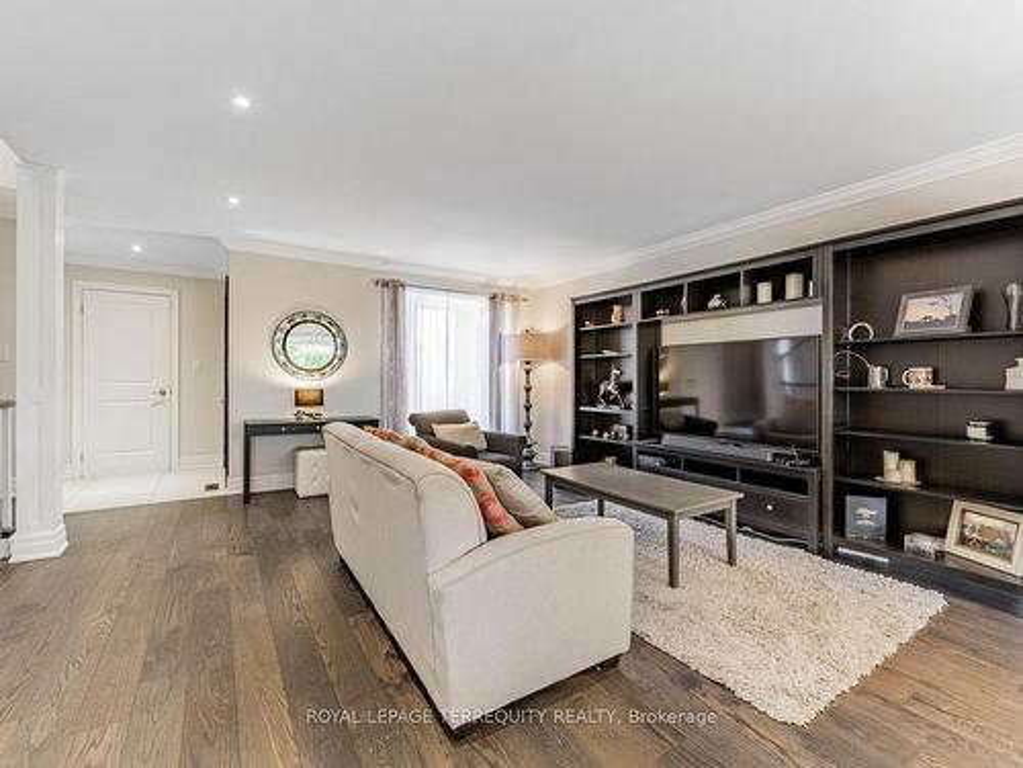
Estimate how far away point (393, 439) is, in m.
2.398
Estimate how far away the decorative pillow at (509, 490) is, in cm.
181.2
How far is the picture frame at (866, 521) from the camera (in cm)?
303.5
